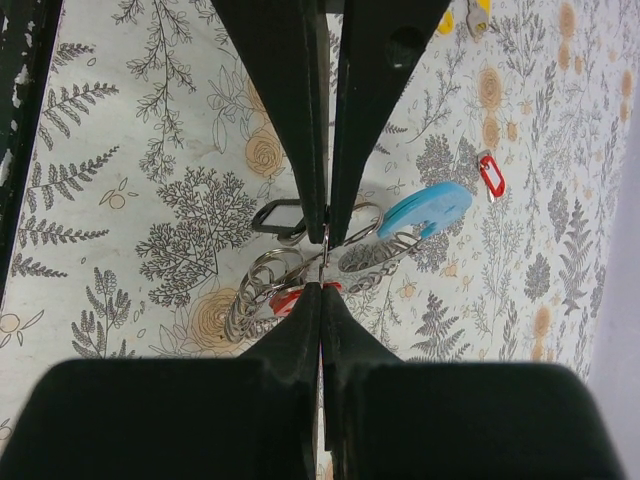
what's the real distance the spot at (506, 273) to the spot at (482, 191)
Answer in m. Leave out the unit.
0.101

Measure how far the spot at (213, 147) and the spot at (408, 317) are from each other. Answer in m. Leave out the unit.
0.212

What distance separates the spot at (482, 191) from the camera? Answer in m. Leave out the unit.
0.383

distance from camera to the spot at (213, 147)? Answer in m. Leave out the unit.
0.226

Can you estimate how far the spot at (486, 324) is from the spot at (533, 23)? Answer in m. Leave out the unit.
0.322

